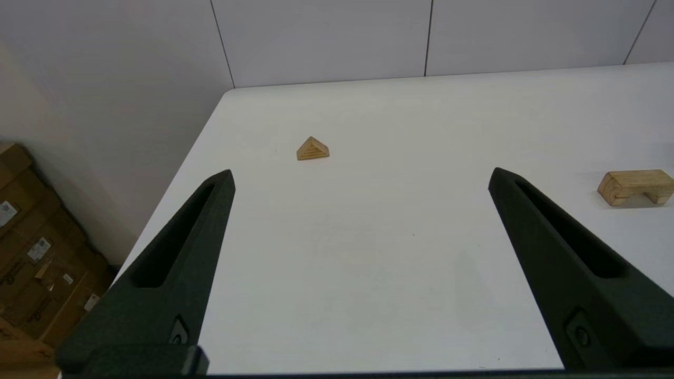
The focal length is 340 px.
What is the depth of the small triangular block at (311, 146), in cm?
52.2
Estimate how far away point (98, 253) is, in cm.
115.0
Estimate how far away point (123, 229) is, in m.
1.054
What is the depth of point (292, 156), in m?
0.513
